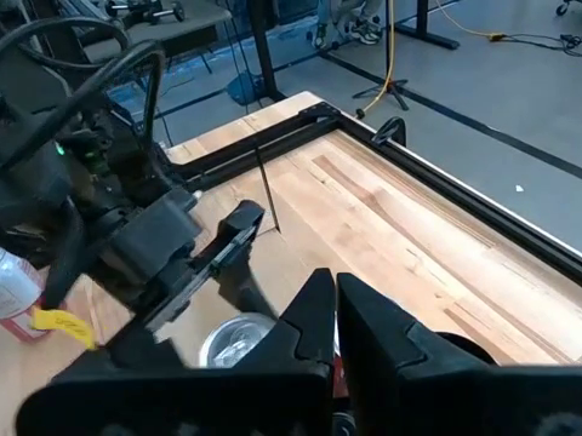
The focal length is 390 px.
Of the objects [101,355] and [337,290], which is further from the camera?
[101,355]

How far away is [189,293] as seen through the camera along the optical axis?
28.5cm

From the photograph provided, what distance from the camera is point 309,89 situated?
9.634 feet

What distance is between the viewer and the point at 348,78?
2967 millimetres

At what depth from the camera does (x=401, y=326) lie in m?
0.071

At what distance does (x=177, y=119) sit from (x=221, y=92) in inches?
16.99

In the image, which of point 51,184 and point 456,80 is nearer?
point 51,184

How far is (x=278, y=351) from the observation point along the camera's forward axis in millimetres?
63

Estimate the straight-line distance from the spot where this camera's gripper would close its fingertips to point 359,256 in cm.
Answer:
41.3

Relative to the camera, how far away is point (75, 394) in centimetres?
3.6

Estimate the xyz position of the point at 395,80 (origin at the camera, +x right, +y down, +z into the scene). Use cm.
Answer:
(75.5, -98.7, 278.9)

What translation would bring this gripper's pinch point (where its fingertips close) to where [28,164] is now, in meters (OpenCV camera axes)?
(-0.156, -0.048, 0.107)

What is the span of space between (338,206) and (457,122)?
1973 millimetres

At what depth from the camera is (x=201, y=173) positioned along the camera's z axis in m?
0.700

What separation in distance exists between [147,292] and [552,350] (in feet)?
1.258

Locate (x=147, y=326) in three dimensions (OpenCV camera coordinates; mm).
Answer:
(-94, 71, 260)

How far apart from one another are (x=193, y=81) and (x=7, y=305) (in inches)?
124.20

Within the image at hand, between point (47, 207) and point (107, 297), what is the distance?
35.3 centimetres

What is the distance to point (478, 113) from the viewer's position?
2.298 meters

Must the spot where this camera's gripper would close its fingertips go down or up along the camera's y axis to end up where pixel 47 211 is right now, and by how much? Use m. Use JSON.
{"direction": "up", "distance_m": 0.022}

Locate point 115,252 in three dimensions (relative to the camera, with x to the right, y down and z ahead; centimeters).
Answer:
(-10.3, 2.0, 23.4)

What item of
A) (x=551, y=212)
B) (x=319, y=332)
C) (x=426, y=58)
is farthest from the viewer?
(x=426, y=58)

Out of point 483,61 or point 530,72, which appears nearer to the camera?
point 530,72

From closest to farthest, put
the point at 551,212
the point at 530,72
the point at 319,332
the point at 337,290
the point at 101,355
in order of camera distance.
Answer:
1. the point at 319,332
2. the point at 337,290
3. the point at 101,355
4. the point at 551,212
5. the point at 530,72

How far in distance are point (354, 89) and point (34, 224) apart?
281.3cm

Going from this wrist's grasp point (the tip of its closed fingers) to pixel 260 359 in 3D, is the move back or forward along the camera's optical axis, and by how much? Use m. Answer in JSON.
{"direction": "back", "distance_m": 0.048}

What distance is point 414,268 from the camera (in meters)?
0.483
